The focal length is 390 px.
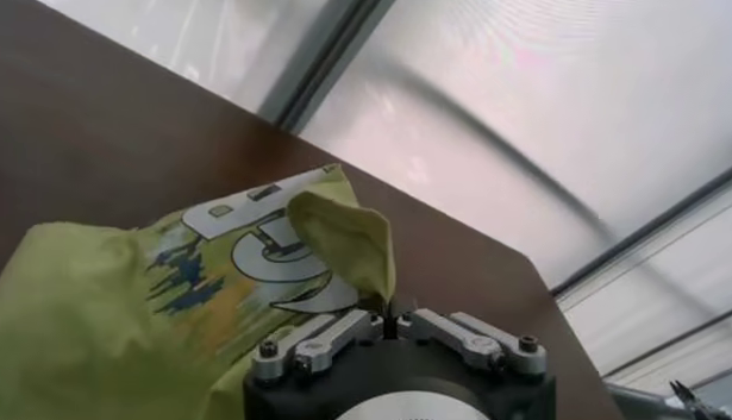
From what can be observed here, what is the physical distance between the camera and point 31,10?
425 millimetres

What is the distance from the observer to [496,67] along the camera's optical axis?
795 millimetres

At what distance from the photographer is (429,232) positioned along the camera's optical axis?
2.200ft

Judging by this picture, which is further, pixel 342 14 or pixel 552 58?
pixel 552 58

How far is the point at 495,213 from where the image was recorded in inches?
43.14

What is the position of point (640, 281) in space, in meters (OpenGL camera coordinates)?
(1.056, -0.274, -1.473)

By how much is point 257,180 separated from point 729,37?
3.310ft

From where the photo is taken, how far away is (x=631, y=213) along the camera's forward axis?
1177 mm

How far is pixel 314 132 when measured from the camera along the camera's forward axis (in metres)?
0.85

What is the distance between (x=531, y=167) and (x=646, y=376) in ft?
6.20

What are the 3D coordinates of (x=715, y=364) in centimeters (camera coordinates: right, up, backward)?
(193.2, -85.3, -211.1)

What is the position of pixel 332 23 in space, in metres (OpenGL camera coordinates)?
(-0.058, 0.326, -0.685)

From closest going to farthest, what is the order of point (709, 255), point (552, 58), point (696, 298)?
point (552, 58)
point (709, 255)
point (696, 298)

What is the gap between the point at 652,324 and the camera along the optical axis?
5.832 feet

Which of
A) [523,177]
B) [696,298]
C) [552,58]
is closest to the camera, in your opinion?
[552,58]

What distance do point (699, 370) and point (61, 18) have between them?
299.0 centimetres

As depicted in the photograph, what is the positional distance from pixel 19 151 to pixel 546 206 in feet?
3.67

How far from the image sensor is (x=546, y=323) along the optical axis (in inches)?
29.20

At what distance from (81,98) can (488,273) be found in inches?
25.48

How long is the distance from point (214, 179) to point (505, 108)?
0.67 m

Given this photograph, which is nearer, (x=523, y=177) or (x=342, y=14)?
(x=342, y=14)

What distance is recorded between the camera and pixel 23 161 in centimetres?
31.5

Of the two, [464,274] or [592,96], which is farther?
[592,96]
